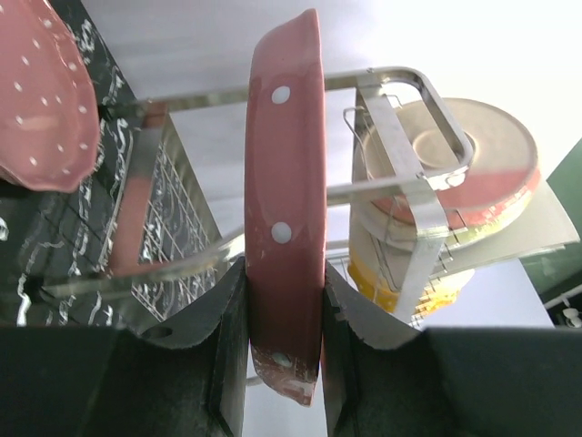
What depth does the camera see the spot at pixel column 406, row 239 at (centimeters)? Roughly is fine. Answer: The spot at pixel column 406, row 239 sits about 39cm away.
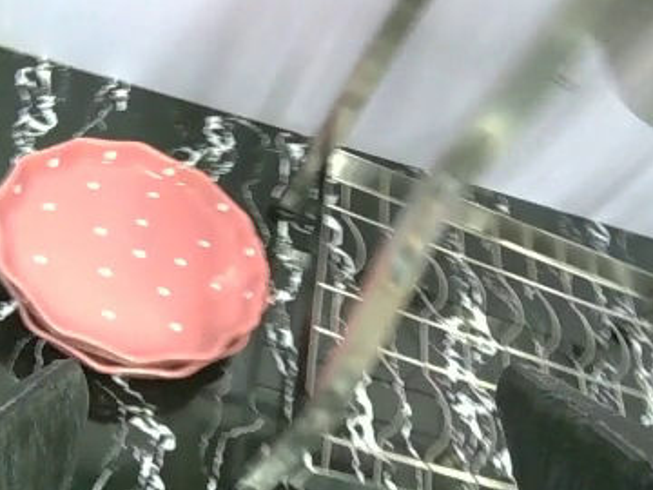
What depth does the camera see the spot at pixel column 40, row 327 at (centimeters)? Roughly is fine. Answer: The spot at pixel column 40, row 327 sits about 44cm away.
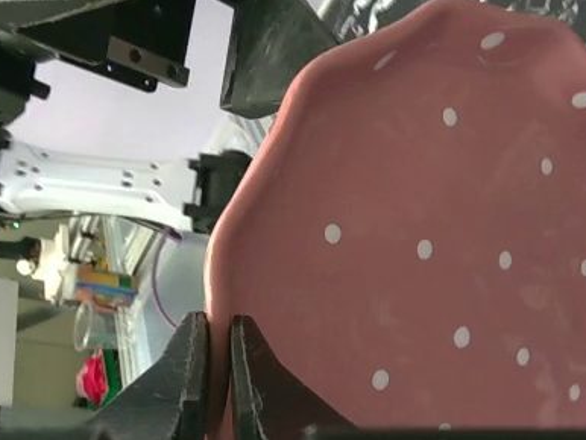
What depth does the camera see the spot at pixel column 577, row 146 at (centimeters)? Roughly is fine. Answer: The spot at pixel column 577, row 146 sits about 22cm away.
